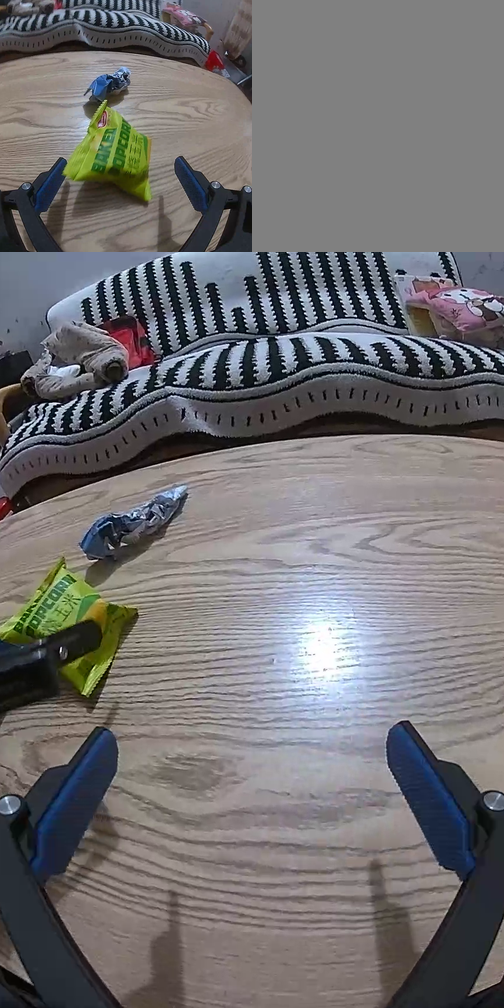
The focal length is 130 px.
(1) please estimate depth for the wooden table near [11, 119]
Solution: About 13.9 cm
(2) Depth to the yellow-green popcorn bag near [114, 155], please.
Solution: About 9.7 cm
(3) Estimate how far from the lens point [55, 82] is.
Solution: About 19.8 cm
